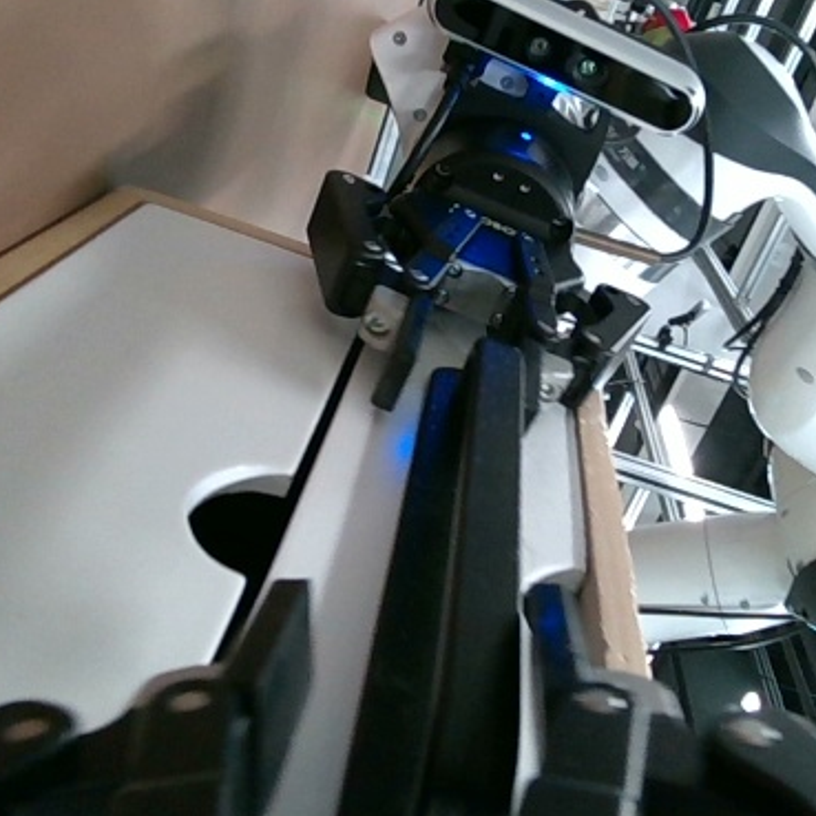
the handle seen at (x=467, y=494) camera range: 19 centimetres
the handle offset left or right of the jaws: right 1 centimetre
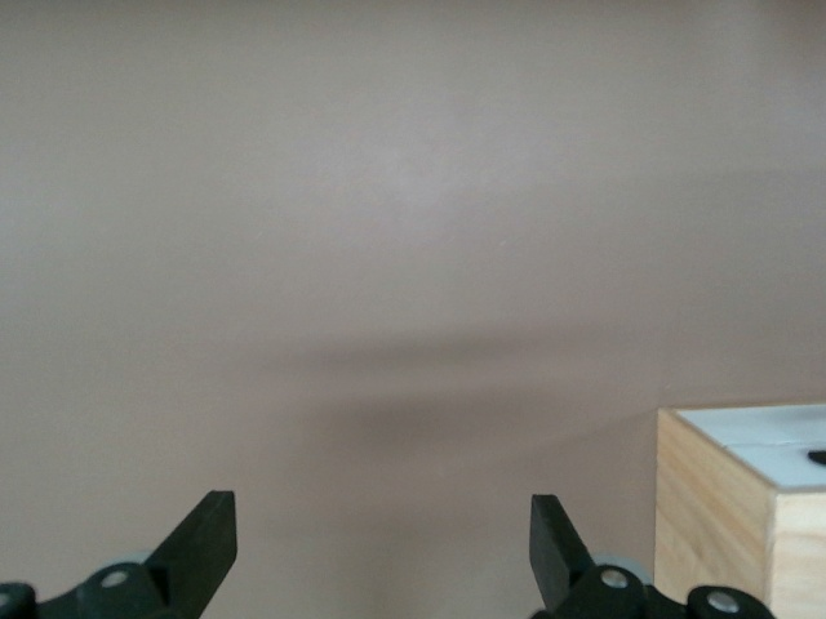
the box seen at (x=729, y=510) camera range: 45 centimetres
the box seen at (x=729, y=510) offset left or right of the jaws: right 30 centimetres
